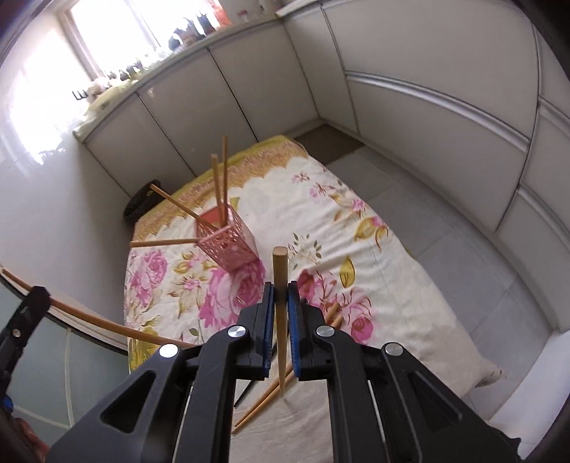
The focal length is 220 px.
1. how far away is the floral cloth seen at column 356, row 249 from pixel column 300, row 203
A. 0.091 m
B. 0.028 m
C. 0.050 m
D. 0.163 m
D
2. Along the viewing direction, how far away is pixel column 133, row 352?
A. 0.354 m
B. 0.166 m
A
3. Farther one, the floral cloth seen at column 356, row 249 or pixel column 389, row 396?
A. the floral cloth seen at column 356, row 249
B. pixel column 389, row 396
A
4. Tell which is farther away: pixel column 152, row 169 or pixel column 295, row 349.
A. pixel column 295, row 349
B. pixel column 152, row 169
B
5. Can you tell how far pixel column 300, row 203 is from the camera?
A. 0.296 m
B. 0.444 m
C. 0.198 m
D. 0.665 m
B
